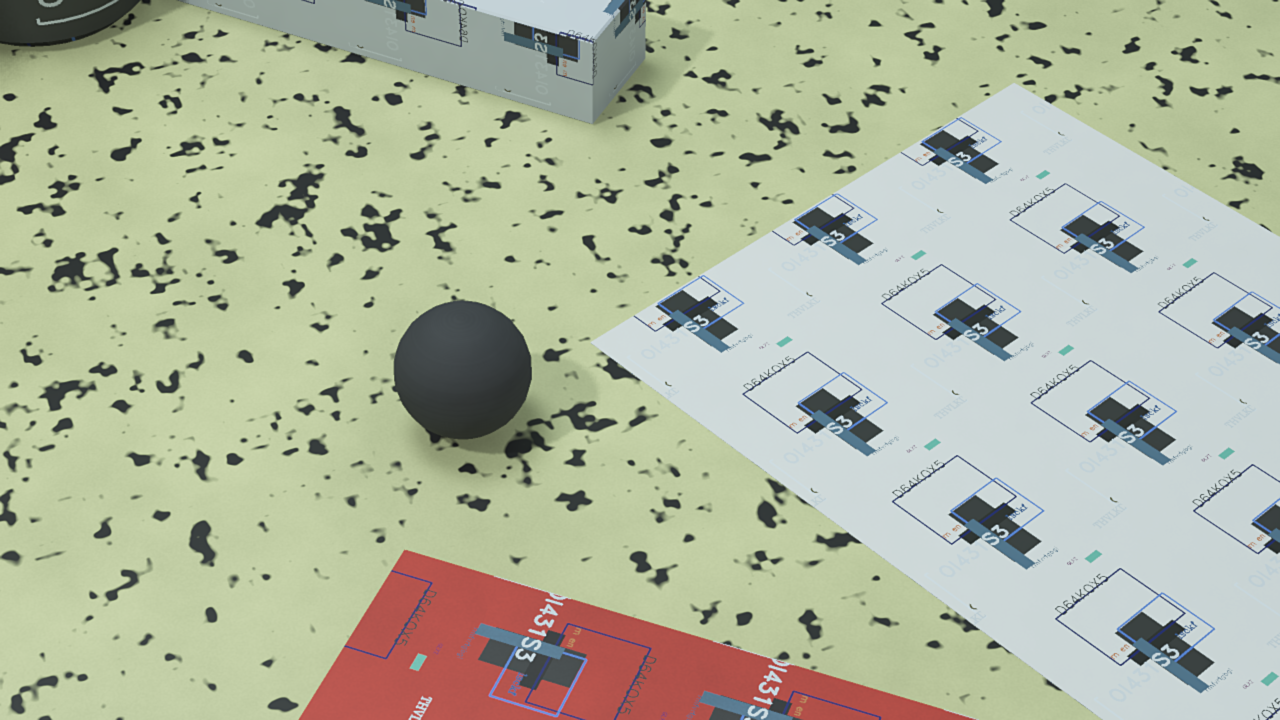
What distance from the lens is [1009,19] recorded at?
38.30 inches

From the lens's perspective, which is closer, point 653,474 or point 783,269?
point 653,474

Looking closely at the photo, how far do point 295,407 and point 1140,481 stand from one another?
265mm

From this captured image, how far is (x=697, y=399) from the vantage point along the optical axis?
0.817 meters

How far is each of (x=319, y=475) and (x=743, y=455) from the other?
0.131 m

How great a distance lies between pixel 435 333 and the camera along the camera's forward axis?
0.778 m

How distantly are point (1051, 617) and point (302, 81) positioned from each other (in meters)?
0.355

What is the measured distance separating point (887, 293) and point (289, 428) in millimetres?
203

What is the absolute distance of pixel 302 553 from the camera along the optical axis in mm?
766

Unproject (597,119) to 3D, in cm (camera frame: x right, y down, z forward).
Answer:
(-1.5, -8.6, 92.4)

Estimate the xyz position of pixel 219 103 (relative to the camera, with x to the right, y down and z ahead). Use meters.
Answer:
(-0.152, -0.093, 0.929)

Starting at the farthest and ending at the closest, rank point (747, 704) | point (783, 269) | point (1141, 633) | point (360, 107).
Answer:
point (360, 107), point (783, 269), point (1141, 633), point (747, 704)

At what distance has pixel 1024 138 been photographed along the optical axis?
3.013 ft

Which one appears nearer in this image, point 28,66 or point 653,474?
point 653,474

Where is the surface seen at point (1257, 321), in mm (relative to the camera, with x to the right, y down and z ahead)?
(203, -13, 847)

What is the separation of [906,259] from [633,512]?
0.151 m

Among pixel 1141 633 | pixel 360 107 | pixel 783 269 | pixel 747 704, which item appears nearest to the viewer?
pixel 747 704

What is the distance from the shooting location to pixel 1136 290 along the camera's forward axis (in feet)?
2.815

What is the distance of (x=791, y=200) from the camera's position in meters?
0.891

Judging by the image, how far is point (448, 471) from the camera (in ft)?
2.599

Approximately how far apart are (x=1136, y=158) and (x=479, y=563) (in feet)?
0.978

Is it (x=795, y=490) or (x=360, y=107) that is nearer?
(x=795, y=490)

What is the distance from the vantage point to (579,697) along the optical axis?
700 millimetres
